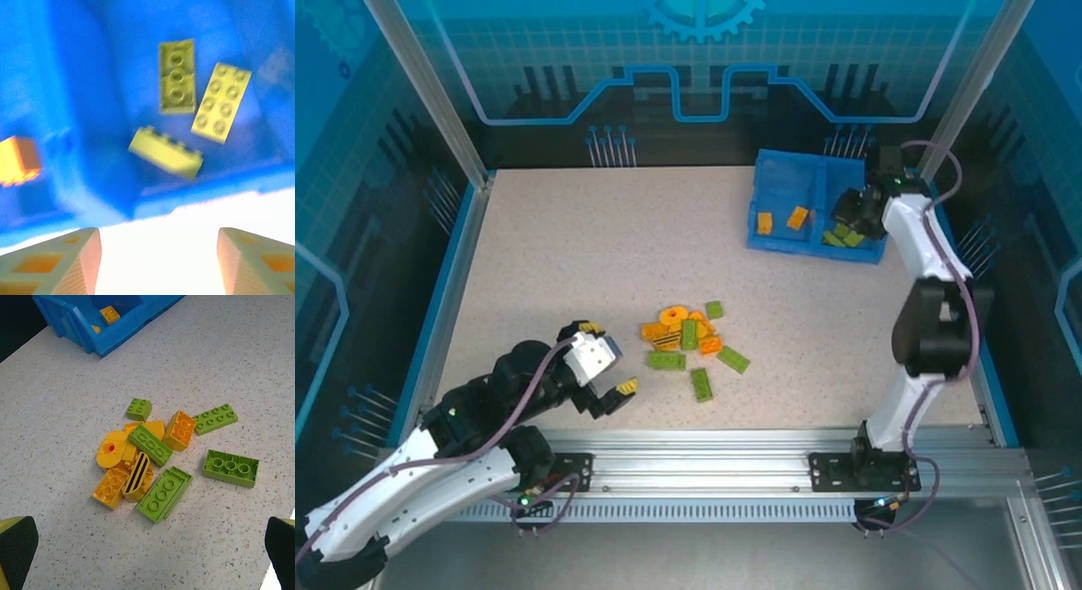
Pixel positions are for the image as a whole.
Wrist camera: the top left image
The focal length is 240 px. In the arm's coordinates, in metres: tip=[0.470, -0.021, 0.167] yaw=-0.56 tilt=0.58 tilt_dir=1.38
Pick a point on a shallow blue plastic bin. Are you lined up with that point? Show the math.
Shallow blue plastic bin: pixel (222, 184)
Spot straight below the gripper: (186, 204)
Error right in the picture ≈ 0.027 m
Error up in the picture ≈ 0.016 m
Picture right, in the arm's axes = (cos(yaw), sin(yaw)) = (cos(-0.56), sin(-0.56)) = (0.847, -0.531)
Picture up, in the arm's axes = (-sin(yaw), cos(yaw)) = (0.531, 0.847)
Move = error right · picture right + error up · picture up = 0.027 · (0.847, -0.531) + 0.016 · (0.531, 0.847) = (0.031, -0.001) m
Target = tip + move = (0.470, -0.021) + (0.031, -0.001) = (0.501, -0.022) m
Length of the move = √(0.031² + (-0.001)²) = 0.031 m
Lined up (within 0.02 m)? 0.031 ≥ 0.02, so no
